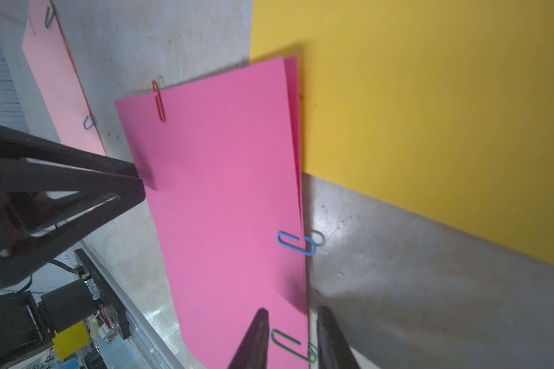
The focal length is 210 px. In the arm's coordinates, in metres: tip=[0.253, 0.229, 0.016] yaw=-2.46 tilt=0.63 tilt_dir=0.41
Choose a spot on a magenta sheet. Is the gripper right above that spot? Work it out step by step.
Magenta sheet: pixel (217, 161)
Spot straight below the gripper: (303, 303)
Error right in the picture ≈ -0.052 m
Error up in the picture ≈ 0.059 m
Picture right, in the arm's axes = (cos(yaw), sin(yaw)) = (cos(-2.46), sin(-2.46)) = (-0.777, -0.630)
Picture up, in the arm's axes = (-sin(yaw), cos(yaw)) = (0.630, -0.777)
Move = error right * picture right + error up * picture up = -0.052 * (-0.777, -0.630) + 0.059 * (0.630, -0.777) = (0.078, -0.013) m
Goal = tip + move = (0.253, 0.229) + (0.078, -0.013) = (0.331, 0.216) m
Length of the move = sqrt(0.078^2 + (-0.013)^2) = 0.079 m
Lined up (within 0.02 m)? 0.079 >= 0.02, so no
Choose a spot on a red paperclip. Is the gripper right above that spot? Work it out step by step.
Red paperclip: pixel (154, 83)
Spot straight below the gripper: (303, 303)
Error right in the picture ≈ -0.098 m
Error up in the picture ≈ 0.095 m
Picture right, in the arm's axes = (cos(yaw), sin(yaw)) = (cos(-2.46), sin(-2.46)) = (-0.777, -0.630)
Picture up, in the arm's axes = (-sin(yaw), cos(yaw)) = (0.630, -0.777)
Move = error right * picture right + error up * picture up = -0.098 * (-0.777, -0.630) + 0.095 * (0.630, -0.777) = (0.136, -0.012) m
Goal = tip + move = (0.253, 0.229) + (0.136, -0.012) = (0.389, 0.217) m
Length of the move = sqrt(0.136^2 + (-0.012)^2) = 0.137 m
Lined up (within 0.02 m)? 0.137 >= 0.02, so no
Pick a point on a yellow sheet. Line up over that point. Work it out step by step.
Yellow sheet: pixel (452, 84)
Spot straight below the gripper: (303, 303)
Error right in the picture ≈ 0.042 m
Error up in the picture ≈ 0.085 m
Picture right, in the arm's axes = (cos(yaw), sin(yaw)) = (cos(-2.46), sin(-2.46)) = (-0.777, -0.630)
Picture up, in the arm's axes = (-sin(yaw), cos(yaw)) = (0.630, -0.777)
Move = error right * picture right + error up * picture up = 0.042 * (-0.777, -0.630) + 0.085 * (0.630, -0.777) = (0.021, -0.093) m
Goal = tip + move = (0.253, 0.229) + (0.021, -0.093) = (0.274, 0.136) m
Length of the move = sqrt(0.021^2 + (-0.093)^2) = 0.095 m
Lined up already (within 0.02 m)? 0.095 >= 0.02, so no
